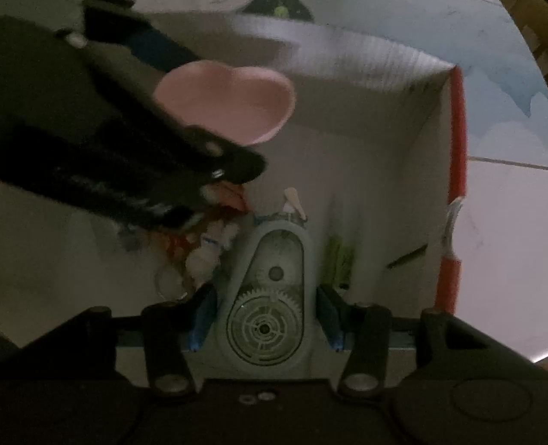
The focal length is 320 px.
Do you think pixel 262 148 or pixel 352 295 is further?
pixel 262 148

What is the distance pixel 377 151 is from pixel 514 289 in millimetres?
169

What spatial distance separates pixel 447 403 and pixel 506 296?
23.3cm

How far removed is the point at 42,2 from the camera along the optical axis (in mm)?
70

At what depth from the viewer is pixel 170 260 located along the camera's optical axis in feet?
0.74

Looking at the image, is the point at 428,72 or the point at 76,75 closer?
the point at 76,75

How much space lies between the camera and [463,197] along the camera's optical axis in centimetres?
12.3

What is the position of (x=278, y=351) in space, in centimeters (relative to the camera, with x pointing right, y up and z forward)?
(0.2, -5.2, 12.4)

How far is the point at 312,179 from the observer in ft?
0.79

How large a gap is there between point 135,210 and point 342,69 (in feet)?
0.53

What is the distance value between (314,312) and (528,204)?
0.25 m

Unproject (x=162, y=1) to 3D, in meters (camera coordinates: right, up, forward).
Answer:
(-0.144, 0.287, 0.325)

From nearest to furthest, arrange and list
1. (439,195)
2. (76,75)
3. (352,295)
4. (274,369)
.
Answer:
1. (76,75)
2. (274,369)
3. (439,195)
4. (352,295)

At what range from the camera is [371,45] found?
157 millimetres

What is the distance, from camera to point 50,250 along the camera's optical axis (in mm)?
230

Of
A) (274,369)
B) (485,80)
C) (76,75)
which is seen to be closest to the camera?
(76,75)

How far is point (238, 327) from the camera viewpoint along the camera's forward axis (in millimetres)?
126

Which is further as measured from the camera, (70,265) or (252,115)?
(70,265)

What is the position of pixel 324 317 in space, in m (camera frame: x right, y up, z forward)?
(0.019, -0.036, 0.117)

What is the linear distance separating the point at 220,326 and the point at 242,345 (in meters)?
0.01

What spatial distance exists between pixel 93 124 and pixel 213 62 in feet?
0.39

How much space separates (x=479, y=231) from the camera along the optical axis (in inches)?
8.95

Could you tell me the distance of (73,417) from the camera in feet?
0.13
